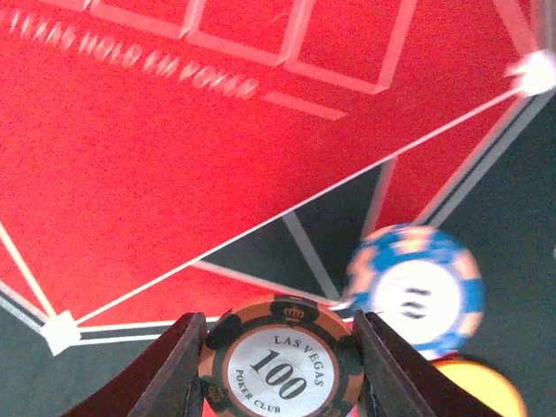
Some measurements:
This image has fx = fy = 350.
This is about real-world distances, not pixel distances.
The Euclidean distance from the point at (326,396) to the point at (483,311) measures 9cm.
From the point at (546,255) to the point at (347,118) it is 9cm.
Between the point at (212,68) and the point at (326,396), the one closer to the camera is the point at (326,396).
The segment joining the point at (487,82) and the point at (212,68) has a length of 10cm.
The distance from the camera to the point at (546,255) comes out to 13cm.
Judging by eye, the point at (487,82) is 13cm from the camera.
